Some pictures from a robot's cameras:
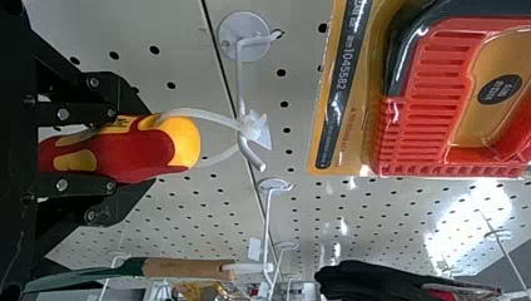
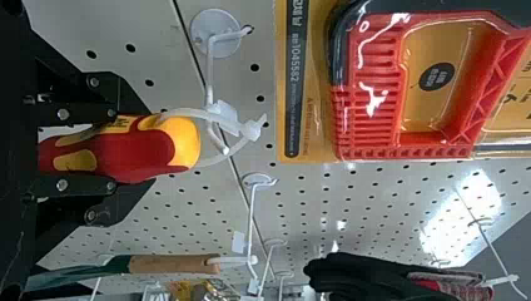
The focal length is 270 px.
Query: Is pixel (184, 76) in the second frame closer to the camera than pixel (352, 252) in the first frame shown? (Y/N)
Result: Y.
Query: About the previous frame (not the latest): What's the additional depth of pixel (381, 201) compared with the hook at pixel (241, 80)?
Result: About 5.2 in.
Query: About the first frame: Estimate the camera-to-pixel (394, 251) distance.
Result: About 18.1 in.
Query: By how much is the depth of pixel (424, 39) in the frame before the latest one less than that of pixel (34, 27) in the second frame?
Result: 3.6 in.
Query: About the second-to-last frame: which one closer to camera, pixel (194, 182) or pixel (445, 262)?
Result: Pixel (194, 182).
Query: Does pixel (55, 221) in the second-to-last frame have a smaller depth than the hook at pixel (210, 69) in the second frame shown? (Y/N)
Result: Y.
